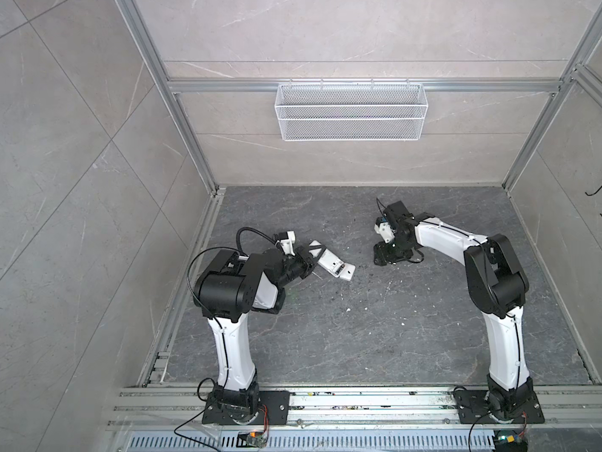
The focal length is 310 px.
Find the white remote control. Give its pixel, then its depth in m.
(329, 260), 0.941 m
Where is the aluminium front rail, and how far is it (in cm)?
(375, 409), 76.1 cm
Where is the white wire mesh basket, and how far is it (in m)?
(399, 115), 0.899 m
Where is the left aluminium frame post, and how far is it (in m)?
(135, 5), 0.777 m
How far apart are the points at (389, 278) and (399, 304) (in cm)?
8.8
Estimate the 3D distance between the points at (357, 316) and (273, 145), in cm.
65.9
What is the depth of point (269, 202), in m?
1.181
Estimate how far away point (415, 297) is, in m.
0.940
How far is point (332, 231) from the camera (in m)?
1.091
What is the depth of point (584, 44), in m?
0.846
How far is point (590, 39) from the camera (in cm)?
83.4
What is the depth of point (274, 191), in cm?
121.3
